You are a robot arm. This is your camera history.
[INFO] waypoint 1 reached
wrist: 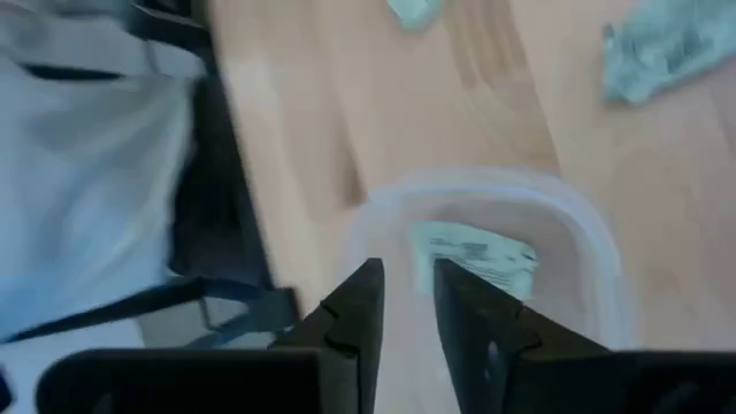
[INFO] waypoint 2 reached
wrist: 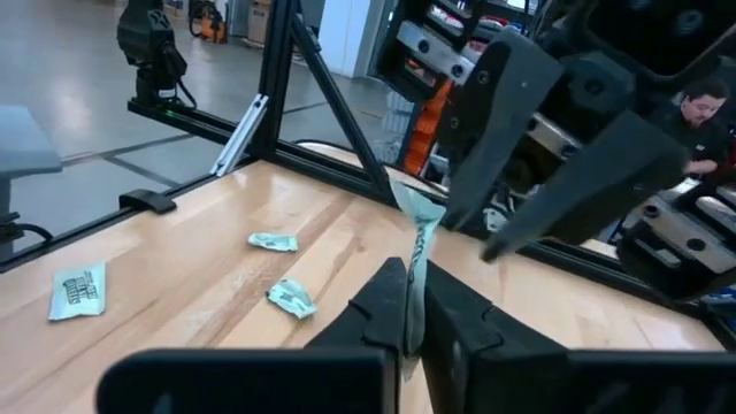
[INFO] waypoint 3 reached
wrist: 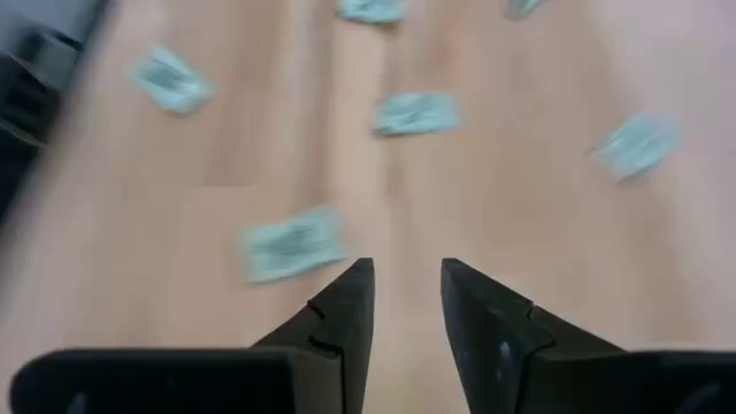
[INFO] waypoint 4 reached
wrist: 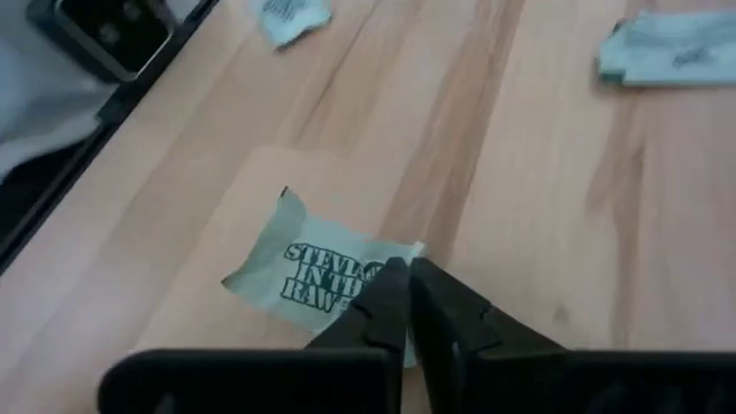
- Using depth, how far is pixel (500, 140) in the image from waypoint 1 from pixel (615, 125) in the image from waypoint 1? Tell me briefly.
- Looks like 1.6 inches.
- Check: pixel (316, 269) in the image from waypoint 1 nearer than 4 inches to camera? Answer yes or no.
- no
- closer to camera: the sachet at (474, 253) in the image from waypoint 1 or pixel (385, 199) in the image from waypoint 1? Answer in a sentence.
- The sachet at (474, 253) in the image from waypoint 1 is closest.
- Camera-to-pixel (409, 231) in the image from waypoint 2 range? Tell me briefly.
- Somewhere near 21.4 inches.
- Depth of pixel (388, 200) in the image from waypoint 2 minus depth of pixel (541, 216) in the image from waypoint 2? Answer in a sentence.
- Depth difference is 19.1 inches.
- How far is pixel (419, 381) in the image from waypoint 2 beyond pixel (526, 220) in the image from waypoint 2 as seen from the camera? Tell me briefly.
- 7.6 inches more distance.
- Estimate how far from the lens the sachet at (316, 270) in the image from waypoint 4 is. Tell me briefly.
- Around 4.6 inches.
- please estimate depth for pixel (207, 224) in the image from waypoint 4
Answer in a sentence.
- Pixel (207, 224) in the image from waypoint 4 sits about 5.5 inches away.
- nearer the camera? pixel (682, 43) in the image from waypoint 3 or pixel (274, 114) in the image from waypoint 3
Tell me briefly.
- Pixel (274, 114) in the image from waypoint 3, I think.
